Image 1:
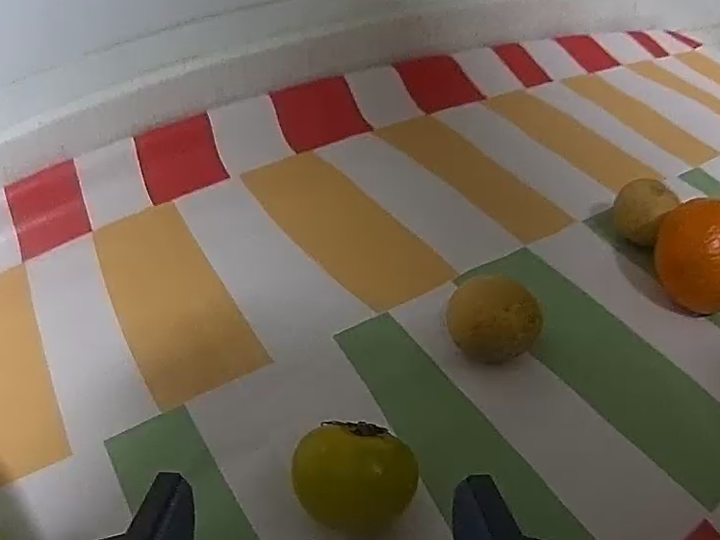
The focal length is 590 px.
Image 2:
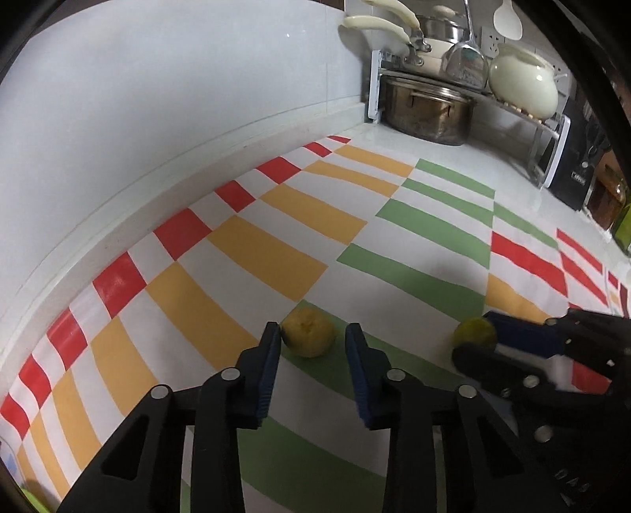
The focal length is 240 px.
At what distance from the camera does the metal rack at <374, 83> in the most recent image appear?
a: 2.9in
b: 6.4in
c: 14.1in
c
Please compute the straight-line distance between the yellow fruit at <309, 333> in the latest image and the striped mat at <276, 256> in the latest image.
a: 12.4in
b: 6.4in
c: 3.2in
c
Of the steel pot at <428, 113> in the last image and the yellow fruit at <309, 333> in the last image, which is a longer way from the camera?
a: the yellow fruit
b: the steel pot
b
